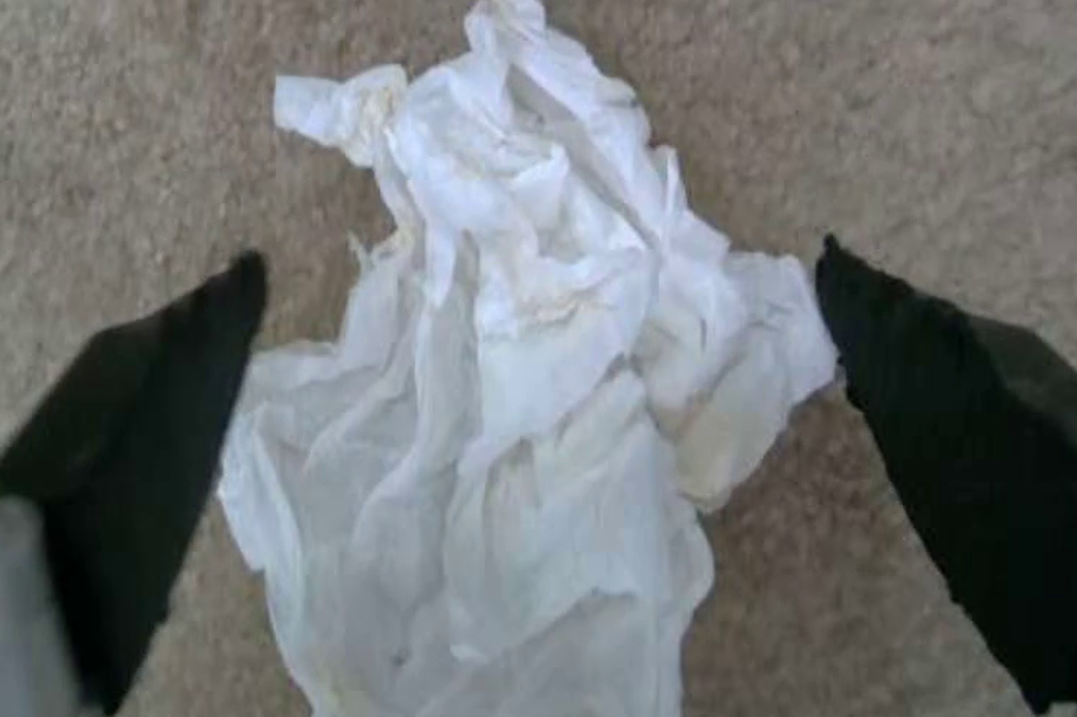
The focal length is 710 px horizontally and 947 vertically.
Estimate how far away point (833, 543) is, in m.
0.121
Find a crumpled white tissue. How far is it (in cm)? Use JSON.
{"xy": [530, 402], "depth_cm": 11.9}
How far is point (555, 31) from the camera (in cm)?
14.3
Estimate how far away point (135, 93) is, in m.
0.172
